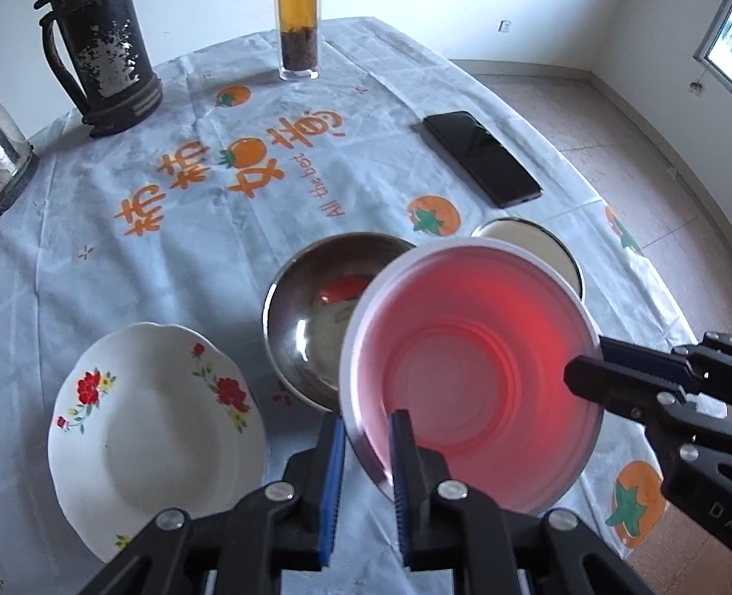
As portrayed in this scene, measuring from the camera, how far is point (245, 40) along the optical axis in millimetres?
549

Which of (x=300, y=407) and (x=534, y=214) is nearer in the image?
(x=300, y=407)

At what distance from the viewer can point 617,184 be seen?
1.724m

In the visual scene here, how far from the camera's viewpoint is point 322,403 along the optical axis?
0.648ft

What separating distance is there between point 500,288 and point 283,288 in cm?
13.7

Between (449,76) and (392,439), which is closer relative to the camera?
(392,439)

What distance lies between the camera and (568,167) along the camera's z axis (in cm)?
41.0

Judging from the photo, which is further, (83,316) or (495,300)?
(83,316)

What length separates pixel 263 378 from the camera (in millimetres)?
257

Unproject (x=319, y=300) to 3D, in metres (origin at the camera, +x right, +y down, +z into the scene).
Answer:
(-0.033, 0.002, 0.249)

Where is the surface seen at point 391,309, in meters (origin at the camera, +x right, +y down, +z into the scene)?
(0.011, 0.005, 0.149)

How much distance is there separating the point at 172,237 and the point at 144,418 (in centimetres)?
17.7

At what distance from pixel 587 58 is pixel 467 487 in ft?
11.941

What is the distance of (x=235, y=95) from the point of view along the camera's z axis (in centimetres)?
44.0

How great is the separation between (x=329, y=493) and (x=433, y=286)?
0.345 ft

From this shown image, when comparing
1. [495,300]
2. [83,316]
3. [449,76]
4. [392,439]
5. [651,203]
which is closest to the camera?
[392,439]

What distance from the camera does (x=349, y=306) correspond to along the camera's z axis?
25.5 centimetres

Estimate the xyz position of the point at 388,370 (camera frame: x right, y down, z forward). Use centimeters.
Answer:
(1.1, 3.4, 16.6)

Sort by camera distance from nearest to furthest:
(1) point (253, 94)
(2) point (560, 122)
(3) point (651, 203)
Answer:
1. (1) point (253, 94)
2. (3) point (651, 203)
3. (2) point (560, 122)

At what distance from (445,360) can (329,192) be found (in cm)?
23.4

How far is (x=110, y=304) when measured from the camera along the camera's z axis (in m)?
0.276

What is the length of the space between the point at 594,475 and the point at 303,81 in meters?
0.593

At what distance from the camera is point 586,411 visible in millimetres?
132
